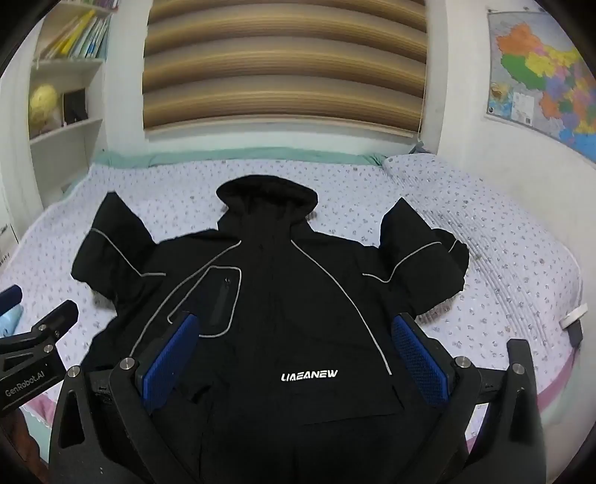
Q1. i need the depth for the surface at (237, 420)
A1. 0.224m.

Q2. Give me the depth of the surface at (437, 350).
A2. 0.074m.

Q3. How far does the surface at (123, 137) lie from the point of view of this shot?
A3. 0.915m.

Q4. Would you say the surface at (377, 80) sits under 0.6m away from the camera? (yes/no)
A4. No.

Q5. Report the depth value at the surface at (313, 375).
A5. 0.279m.

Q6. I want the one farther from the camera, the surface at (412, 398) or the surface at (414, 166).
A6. The surface at (414, 166).

